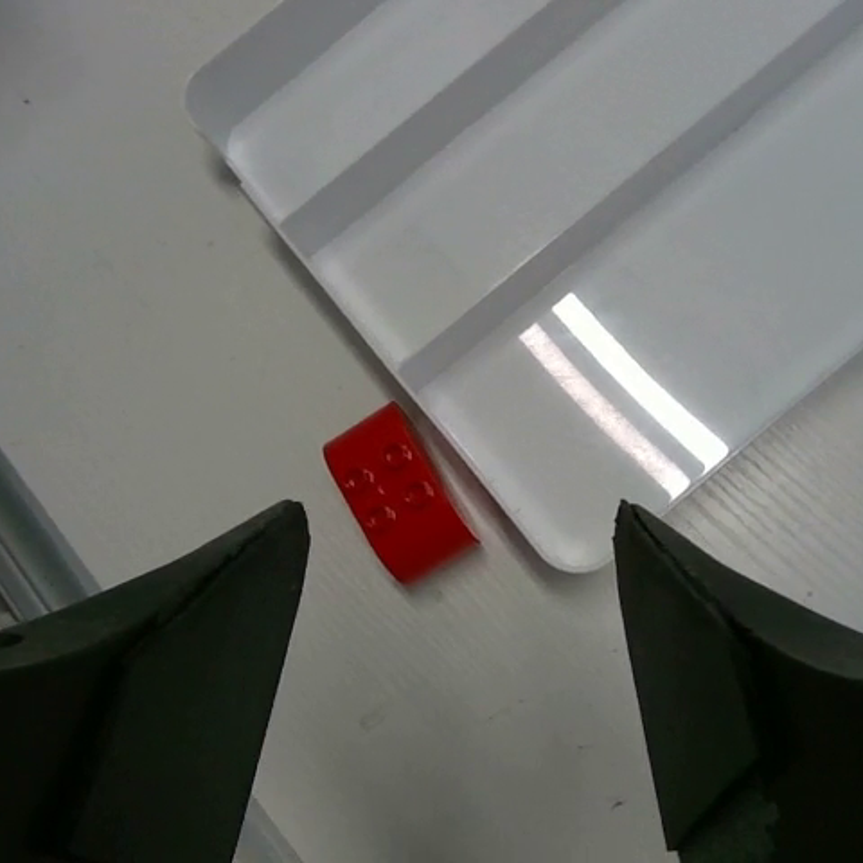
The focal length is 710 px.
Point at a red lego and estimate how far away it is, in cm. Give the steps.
Pixel: (414, 529)
Edges: (356, 425), (437, 565)
Apparent size = sqrt((437 - 356)**2 + (565 - 425)**2) = 162 px
True size ~ 5.9 cm
Distance = focal length * true size / apparent size = 710 * 5.9 / 162 = 25.9 cm
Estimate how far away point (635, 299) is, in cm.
28.4
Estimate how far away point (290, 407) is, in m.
0.299
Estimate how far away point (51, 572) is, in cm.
30.3
